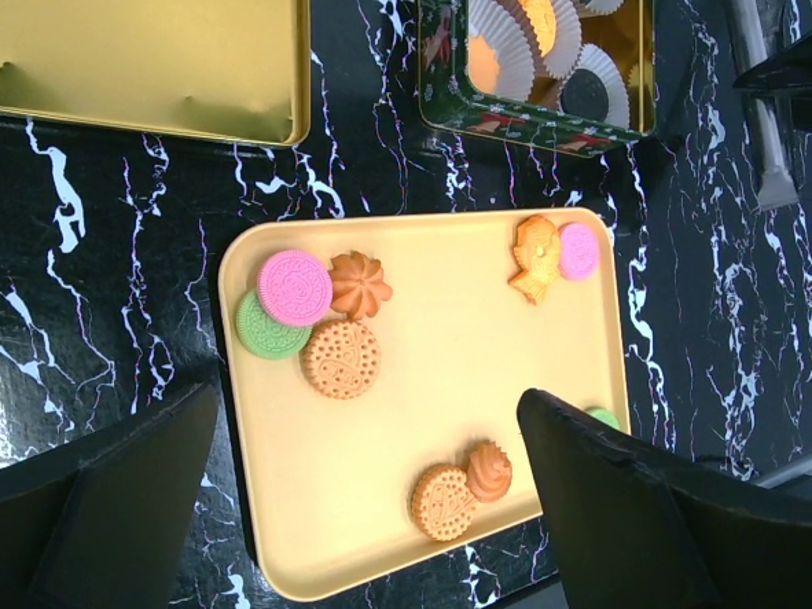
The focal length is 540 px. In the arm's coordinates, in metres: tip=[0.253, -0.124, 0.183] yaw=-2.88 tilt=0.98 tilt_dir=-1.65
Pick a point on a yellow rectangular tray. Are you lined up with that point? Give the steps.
Yellow rectangular tray: at (205, 66)
Spot straight below the gripper: (237, 371)
Offset right in the picture ≈ -0.020 m
Offset up in the picture ≈ 0.169 m
Picture right, in the arm's axes = (cos(yaw), sin(yaw)) = (cos(-2.88), sin(-2.88)) = (-0.966, -0.259)
Picture up, in the arm's axes = (-sin(yaw), cos(yaw)) = (0.259, -0.966)
Move = offset right · picture right + offset up · picture up = -0.020 · (-0.966, -0.259) + 0.169 · (0.259, -0.966) = (0.063, -0.158) m
Target = tip + move = (0.253, -0.124) + (0.063, -0.158) = (0.316, -0.282) m
Length of the move = √(0.063² + (-0.158)²) = 0.170 m
Lined up (within 0.02 m)? 0.170 ≥ 0.02, so no
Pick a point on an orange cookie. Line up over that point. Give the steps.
Orange cookie: at (342, 352)
Spot straight below the gripper: (237, 371)
Offset right in the picture ≈ 0.062 m
Offset up in the picture ≈ 0.010 m
Picture right, in the arm's axes = (cos(yaw), sin(yaw)) = (cos(-2.88), sin(-2.88)) = (-0.966, -0.259)
Picture up, in the arm's axes = (-sin(yaw), cos(yaw)) = (0.259, -0.966)
Move = offset right · picture right + offset up · picture up = 0.062 · (-0.966, -0.259) + 0.010 · (0.259, -0.966) = (-0.057, -0.026) m
Target = tip + move = (0.253, -0.124) + (-0.057, -0.026) = (0.196, -0.150) m
Length of the move = √((-0.057)² + (-0.026)²) = 0.063 m
Lined up before the move (within 0.02 m)? 0.063 ≥ 0.02, so no
